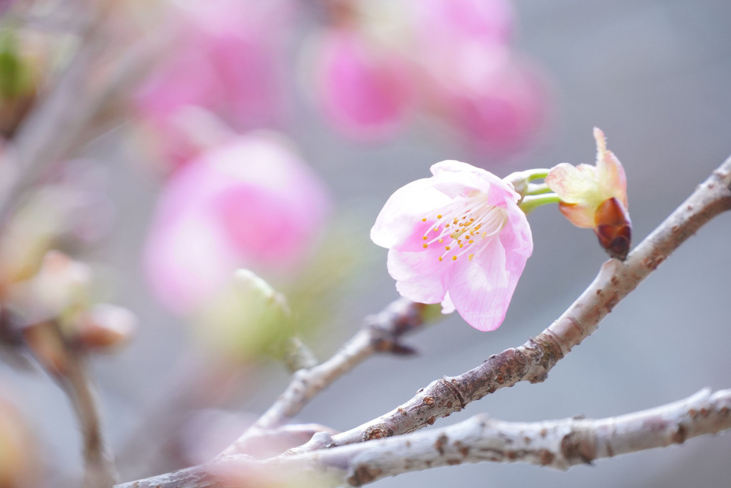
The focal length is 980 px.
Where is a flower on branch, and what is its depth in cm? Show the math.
Position in the image: (457, 241)
Opposite edges: (414, 181), (503, 317)
Apparent size = sqrt((503 - 414)^2 + (317 - 181)^2) = 163 px
Physical size: about 2.6 cm
Depth = focal length * physical size / apparent size = 980 * 2.6 / 163 = 15.6 cm
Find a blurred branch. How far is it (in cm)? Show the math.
Position in the image: (338, 366)
Opposite edges: (223, 453), (422, 304)
Apparent size = sqrt((422 - 223)^2 + (453 - 304)^2) = 249 px
Physical size: about 4.5 cm
Depth = focal length * physical size / apparent size = 980 * 4.5 / 249 = 17.7 cm
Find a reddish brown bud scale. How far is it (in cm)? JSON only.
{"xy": [613, 228], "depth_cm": 15.5}
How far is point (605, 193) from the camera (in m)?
0.156
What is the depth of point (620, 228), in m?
0.154
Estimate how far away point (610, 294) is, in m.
0.147
